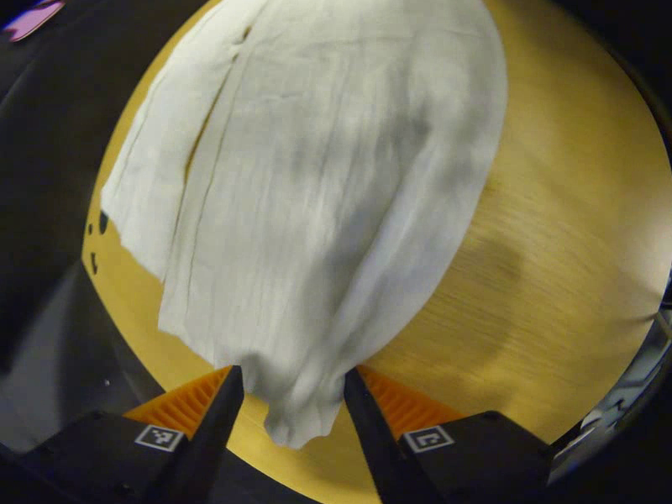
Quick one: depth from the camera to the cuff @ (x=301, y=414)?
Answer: 0.134 m
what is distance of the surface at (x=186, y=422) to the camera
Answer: 0.072 m
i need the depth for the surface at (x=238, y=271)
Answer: 0.170 m
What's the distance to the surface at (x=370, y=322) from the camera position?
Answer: 0.129 m
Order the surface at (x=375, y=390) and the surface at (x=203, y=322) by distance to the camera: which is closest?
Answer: The surface at (x=375, y=390)
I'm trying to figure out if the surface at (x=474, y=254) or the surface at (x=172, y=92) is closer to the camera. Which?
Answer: The surface at (x=474, y=254)
